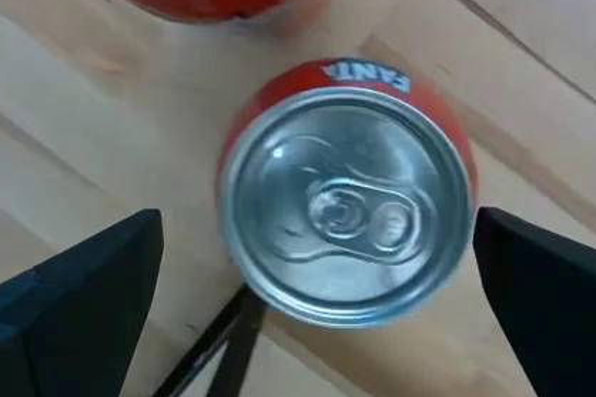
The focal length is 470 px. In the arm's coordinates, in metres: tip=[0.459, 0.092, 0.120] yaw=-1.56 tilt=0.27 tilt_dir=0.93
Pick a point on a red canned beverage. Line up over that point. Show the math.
Red canned beverage: at (347, 183)
Going straight down, the gripper lands at: (326, 237)
Error right in the picture ≈ 0.005 m
Error up in the picture ≈ 0.015 m
Picture right, in the arm's axes = (cos(yaw), sin(yaw)) = (cos(-1.56), sin(-1.56)) = (0.011, -1.000)
Picture up, in the arm's axes = (-sin(yaw), cos(yaw)) = (1.000, 0.011)
Move = error right × picture right + error up × picture up = 0.005 × (0.011, -1.000) + 0.015 × (1.000, 0.011) = (0.015, -0.005) m
Goal = tip + move = (0.459, 0.092) + (0.015, -0.005) = (0.474, 0.087) m
Distance to move = √(0.015² + (-0.005)²) = 0.016 m
Lined up before the move (within 0.02 m)? 0.016 < 0.02, so yes
